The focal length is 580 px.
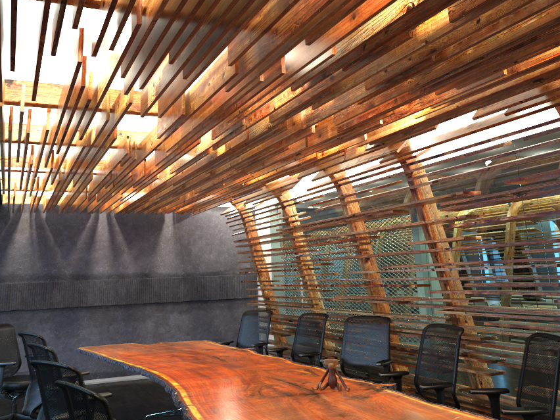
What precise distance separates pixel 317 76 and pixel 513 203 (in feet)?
11.5

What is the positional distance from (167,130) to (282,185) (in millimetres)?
3295

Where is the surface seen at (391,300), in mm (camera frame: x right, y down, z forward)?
(1277, 1017, 6843)

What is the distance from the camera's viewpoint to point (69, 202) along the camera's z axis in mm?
9377

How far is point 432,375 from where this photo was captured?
5335 mm

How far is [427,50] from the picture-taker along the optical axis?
327 centimetres

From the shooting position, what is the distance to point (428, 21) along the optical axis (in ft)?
10.0

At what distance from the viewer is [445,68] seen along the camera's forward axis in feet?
11.6

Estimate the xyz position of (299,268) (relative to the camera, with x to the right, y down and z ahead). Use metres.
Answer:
(0.28, 0.85, 8.68)

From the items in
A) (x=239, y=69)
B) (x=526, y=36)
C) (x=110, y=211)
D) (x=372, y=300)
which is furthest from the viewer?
(x=110, y=211)

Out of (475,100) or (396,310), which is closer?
(475,100)

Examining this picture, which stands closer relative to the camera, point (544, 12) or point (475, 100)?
point (544, 12)

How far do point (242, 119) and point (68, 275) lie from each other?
23.2ft

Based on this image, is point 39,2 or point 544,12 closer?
point 544,12

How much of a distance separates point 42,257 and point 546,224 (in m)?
8.10

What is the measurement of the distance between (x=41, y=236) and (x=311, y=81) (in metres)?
7.97

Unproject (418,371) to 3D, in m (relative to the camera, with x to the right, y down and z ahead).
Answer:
(1.26, 1.45, 5.52)

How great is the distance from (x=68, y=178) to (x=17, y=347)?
2.40m

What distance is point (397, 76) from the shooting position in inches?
144

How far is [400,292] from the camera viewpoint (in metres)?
8.04

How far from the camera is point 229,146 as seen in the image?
5.51 m

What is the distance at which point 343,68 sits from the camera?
3456 mm

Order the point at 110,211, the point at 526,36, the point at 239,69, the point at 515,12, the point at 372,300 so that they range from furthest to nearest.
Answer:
the point at 110,211 → the point at 372,300 → the point at 239,69 → the point at 526,36 → the point at 515,12
